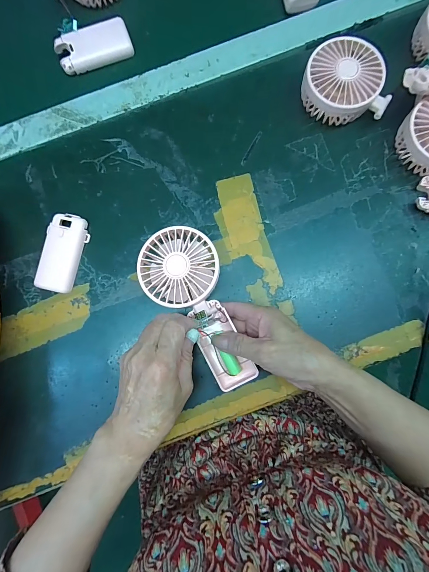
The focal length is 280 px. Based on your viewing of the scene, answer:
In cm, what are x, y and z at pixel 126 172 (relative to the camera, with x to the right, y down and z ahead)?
(-11.1, -14.3, 35.8)

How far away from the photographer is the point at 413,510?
203 mm

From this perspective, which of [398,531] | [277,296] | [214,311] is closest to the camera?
[398,531]

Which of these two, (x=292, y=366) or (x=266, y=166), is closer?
(x=292, y=366)

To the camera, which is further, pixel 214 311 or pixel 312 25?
pixel 312 25

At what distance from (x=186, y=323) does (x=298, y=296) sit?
0.14 m

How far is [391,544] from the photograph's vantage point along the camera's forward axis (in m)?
0.18

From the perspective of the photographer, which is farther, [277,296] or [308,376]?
[277,296]

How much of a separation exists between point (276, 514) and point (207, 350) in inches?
5.89

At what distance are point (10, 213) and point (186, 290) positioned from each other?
254 mm

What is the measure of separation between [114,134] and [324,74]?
260mm

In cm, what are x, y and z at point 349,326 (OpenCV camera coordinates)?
(15.7, 4.7, 33.0)

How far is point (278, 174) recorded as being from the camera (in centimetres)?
35.4

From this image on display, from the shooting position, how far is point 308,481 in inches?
9.28

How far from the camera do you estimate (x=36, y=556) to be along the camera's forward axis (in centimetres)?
22.6

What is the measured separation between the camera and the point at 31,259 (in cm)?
34.7

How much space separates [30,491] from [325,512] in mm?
316

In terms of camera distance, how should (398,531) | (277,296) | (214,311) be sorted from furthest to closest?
(277,296), (214,311), (398,531)

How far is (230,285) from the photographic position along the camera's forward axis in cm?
34.0

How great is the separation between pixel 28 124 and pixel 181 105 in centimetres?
19.7

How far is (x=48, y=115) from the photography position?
362 mm

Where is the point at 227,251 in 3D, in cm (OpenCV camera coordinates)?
(1.6, -4.2, 34.4)

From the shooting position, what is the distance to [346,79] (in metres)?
0.32
